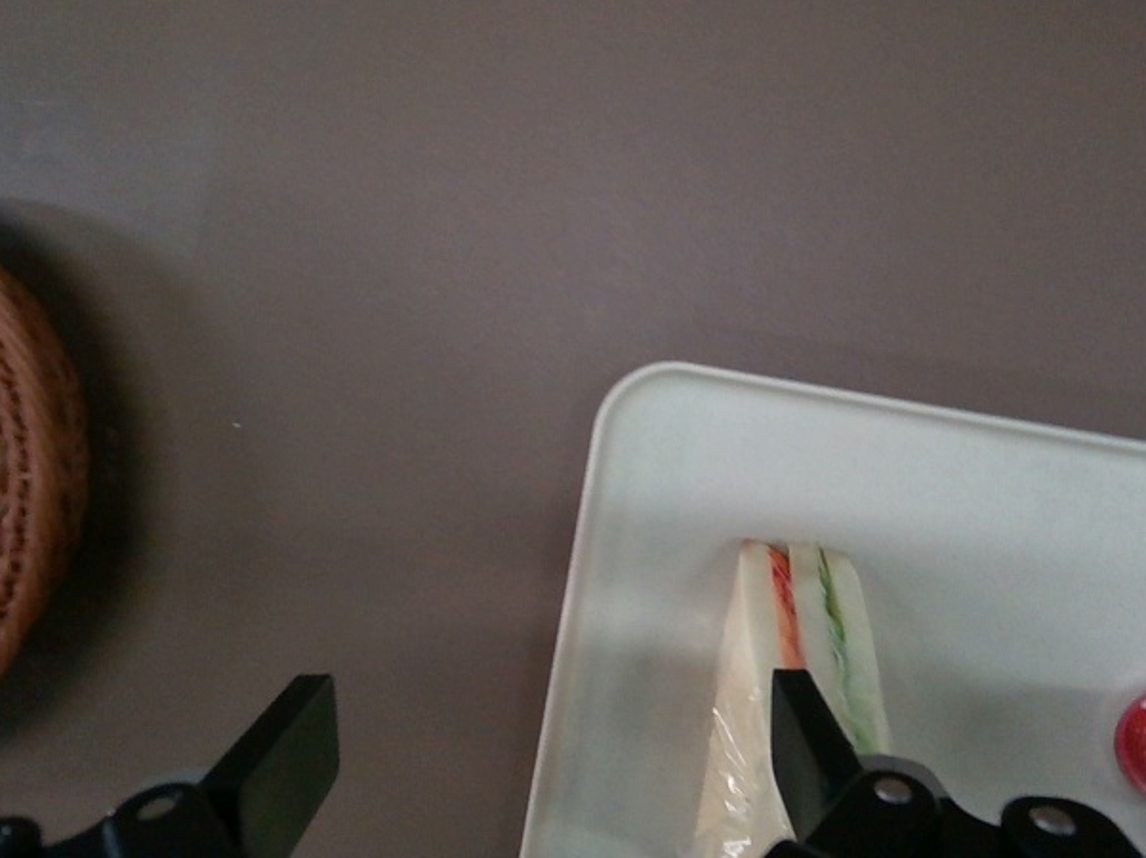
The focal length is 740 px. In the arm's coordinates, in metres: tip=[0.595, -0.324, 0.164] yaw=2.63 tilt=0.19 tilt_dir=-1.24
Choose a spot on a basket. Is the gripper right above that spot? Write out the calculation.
Basket: pixel (18, 460)
Going straight down, the gripper lands at: (626, 516)
Gap right in the picture ≈ -0.241 m
Gap up in the picture ≈ 0.030 m
Picture right, in the arm's axes = (cos(yaw), sin(yaw)) = (cos(2.63), sin(2.63)) = (-0.872, 0.490)
Picture up, in the arm's axes = (-sin(yaw), cos(yaw)) = (-0.490, -0.872)
Move = gap right * picture right + gap up * picture up = -0.241 * (-0.872, 0.490) + 0.030 * (-0.490, -0.872) = (0.195, -0.144) m
Target = tip + move = (0.595, -0.324) + (0.195, -0.144) = (0.790, -0.468) m
Length of the move = sqrt(0.195^2 + (-0.144)^2) = 0.242 m
Lined up (within 0.02 m)? 0.242 >= 0.02, so no
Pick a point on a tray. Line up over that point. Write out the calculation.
Tray: pixel (981, 494)
Going straight down, the gripper lands at: (626, 516)
Gap right in the picture ≈ 0.147 m
Gap up in the picture ≈ 0.010 m
Picture right, in the arm's axes = (cos(yaw), sin(yaw)) = (cos(2.63), sin(2.63)) = (-0.872, 0.490)
Picture up, in the arm's axes = (-sin(yaw), cos(yaw)) = (-0.490, -0.872)
Move = gap right * picture right + gap up * picture up = 0.147 * (-0.872, 0.490) + 0.010 * (-0.490, -0.872) = (-0.133, 0.063) m
Target = tip + move = (0.595, -0.324) + (-0.133, 0.063) = (0.462, -0.261) m
Length of the move = sqrt((-0.133)^2 + 0.063^2) = 0.147 m
Already lined up (within 0.02 m)? 0.147 >= 0.02, so no
